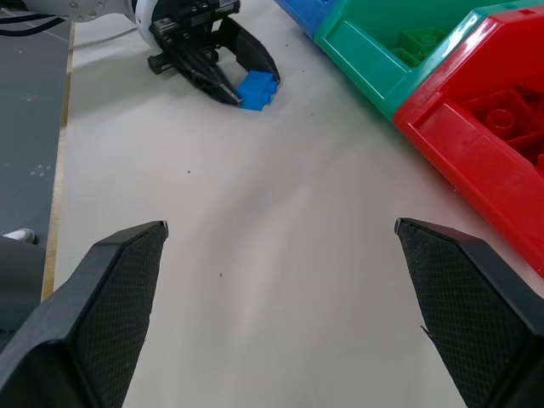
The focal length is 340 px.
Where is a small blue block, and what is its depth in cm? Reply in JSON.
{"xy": [257, 89], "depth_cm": 25.2}
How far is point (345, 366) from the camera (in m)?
0.138
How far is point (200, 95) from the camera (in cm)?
28.1
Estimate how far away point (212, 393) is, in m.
0.135
